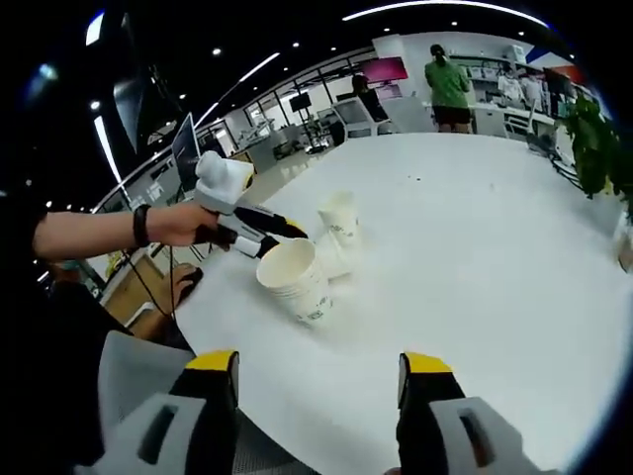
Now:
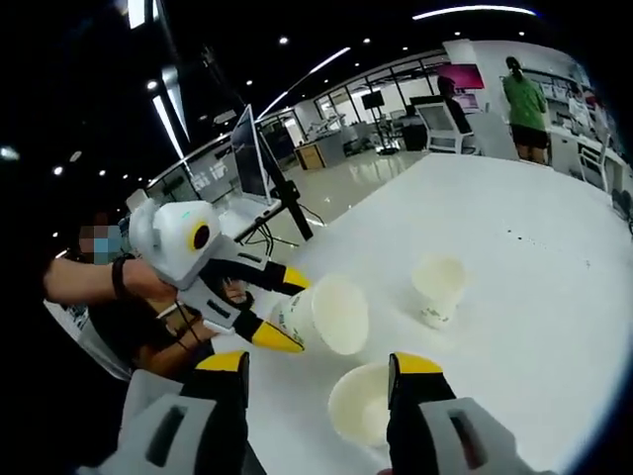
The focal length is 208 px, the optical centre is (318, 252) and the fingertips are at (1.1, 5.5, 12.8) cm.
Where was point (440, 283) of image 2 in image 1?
[337, 203]
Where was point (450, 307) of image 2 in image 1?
[350, 221]
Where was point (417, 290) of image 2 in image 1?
[324, 212]
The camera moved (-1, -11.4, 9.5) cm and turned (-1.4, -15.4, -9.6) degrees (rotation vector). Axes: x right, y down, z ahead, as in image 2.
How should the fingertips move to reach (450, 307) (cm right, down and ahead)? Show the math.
Match in image 1: (350, 221)
Lens distortion: too large to triangulate
Estimated depth: about 21.9 cm
Right of the camera: about 16.8 cm
Down from the camera: about 6.9 cm
Offset = (right, down, depth) - fingertips = (16.8, 6.9, 21.9) - (1.1, 5.5, 12.8) = (15.7, 1.4, 9.1) cm
If I closed now, would that point be between the fingertips? no
